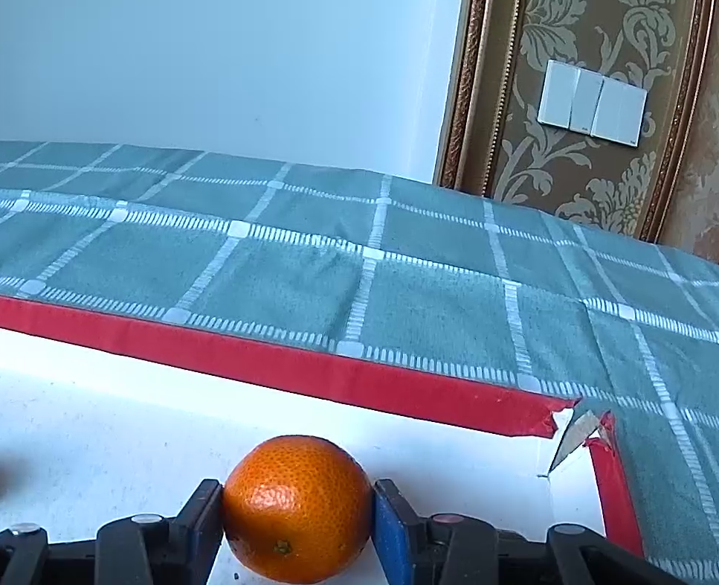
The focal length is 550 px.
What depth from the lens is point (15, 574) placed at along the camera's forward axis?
62mm

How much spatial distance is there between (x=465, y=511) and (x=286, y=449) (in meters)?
0.09

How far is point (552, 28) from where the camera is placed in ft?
2.09

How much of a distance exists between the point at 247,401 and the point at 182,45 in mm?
611

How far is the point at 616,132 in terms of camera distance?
71.6cm

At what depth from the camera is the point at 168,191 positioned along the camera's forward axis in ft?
1.36

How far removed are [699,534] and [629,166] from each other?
2.241ft

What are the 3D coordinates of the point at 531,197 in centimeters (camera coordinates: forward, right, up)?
(75.2, 24.2, 13.6)

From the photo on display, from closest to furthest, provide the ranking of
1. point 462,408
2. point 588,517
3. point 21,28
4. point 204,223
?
point 588,517, point 462,408, point 204,223, point 21,28

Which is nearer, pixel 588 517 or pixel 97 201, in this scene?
pixel 588 517

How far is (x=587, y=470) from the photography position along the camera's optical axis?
183 millimetres

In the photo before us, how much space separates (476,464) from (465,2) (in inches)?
22.94

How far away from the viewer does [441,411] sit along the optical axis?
0.20 m

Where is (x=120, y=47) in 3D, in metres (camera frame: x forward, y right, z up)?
(0.637, -0.302, 0.334)

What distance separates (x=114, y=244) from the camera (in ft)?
1.07

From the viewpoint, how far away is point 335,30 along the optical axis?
0.68 m

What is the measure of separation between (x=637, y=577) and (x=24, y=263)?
1.105ft

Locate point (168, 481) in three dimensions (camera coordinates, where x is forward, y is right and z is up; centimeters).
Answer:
(17.2, -6.4, -6.3)

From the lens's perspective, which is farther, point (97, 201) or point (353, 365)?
point (97, 201)

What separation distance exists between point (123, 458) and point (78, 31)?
26.07 inches

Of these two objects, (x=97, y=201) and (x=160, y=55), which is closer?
(x=97, y=201)

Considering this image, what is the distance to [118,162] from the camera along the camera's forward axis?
0.47 metres

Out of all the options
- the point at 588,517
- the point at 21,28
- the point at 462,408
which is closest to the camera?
the point at 588,517
